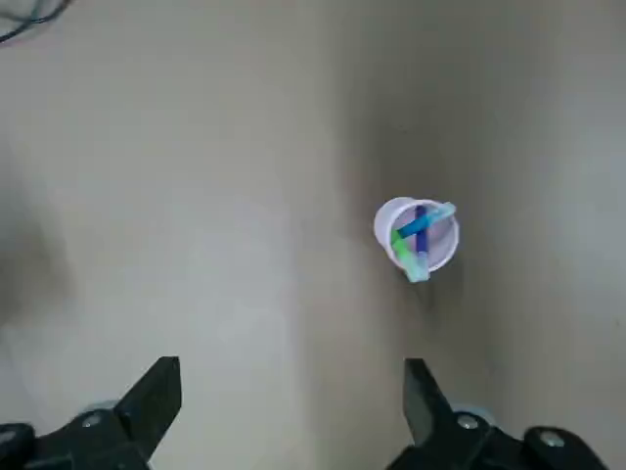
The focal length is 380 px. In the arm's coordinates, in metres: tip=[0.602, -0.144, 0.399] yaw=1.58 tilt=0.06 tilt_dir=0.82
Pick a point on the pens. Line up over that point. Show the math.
Pens: pixel (422, 236)
Where the gripper would land: (302, 229)
Error right in the picture: about 0.158 m
Error up in the picture: about -0.002 m
Picture right, in the arm's axes = (cos(yaw), sin(yaw)) = (cos(1.58), sin(1.58)) = (-0.009, 1.000)
Picture up, in the arm's axes = (-sin(yaw), cos(yaw)) = (-1.000, -0.009)
Move = error right * picture right + error up * picture up = 0.158 * (-0.009, 1.000) + (-0.002) * (-1.000, -0.009) = (0.001, 0.158) m
Target = tip + move = (0.602, -0.144) + (0.001, 0.158) = (0.603, 0.014) m
Distance to move = sqrt(0.001^2 + 0.158^2) = 0.158 m
Lined up to begin with (within 0.02 m)? 0.158 >= 0.02, so no
